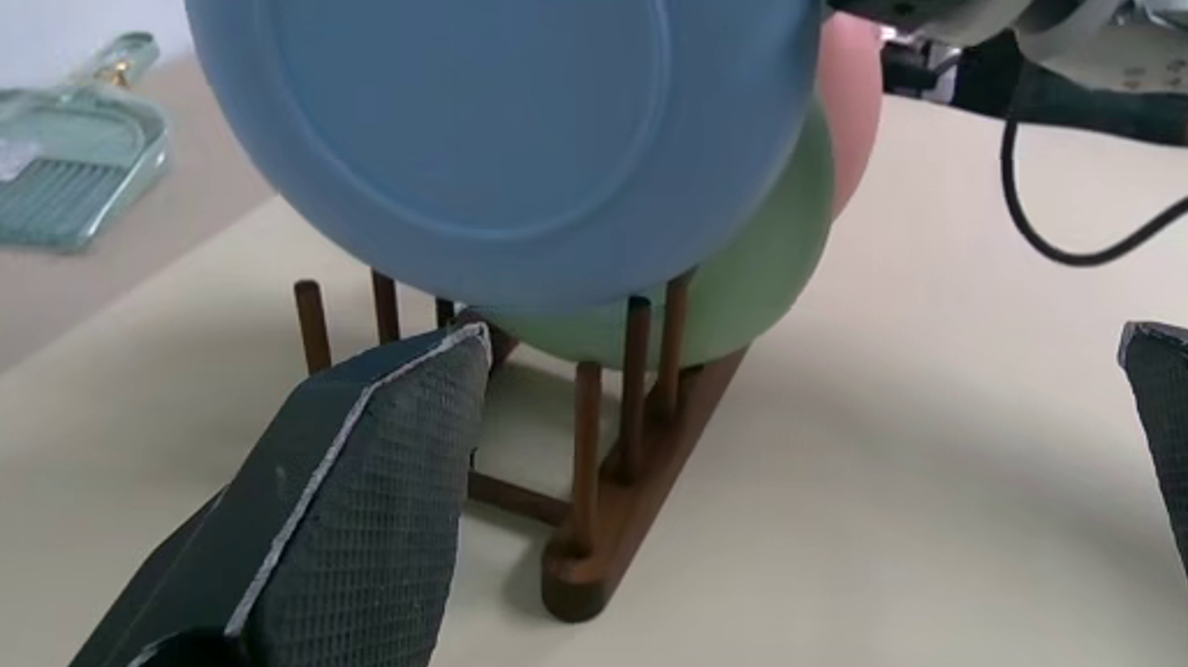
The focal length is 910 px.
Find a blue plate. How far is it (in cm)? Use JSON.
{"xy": [508, 38], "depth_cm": 22.5}
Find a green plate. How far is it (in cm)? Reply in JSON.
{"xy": [746, 288], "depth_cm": 33.5}
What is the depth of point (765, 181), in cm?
25.4
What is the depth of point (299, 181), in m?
0.259
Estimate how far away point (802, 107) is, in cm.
25.2
